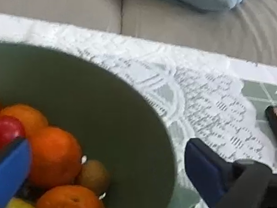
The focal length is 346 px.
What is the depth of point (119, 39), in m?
0.50
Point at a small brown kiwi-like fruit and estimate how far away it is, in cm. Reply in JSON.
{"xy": [93, 175], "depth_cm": 23.1}
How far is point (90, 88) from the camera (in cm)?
26.0
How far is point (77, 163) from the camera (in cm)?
22.5
